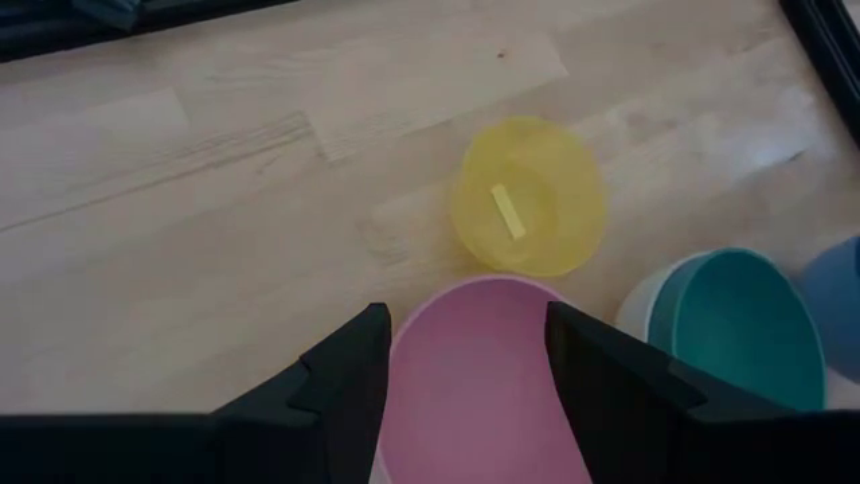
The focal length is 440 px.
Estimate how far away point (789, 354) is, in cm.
32.5
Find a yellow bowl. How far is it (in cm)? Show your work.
Location: (530, 200)
Endpoints: (460, 174), (605, 222)
Apparent size = sqrt((605 - 460)^2 + (222 - 174)^2) = 153 px
Real size: about 12.3 cm
Depth = focal length * real size / apparent size = 440 * 12.3 / 153 = 35.4 cm
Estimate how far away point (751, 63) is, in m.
0.491
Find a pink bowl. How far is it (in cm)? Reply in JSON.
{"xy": [476, 428], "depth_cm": 30.9}
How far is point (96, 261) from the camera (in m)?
0.255
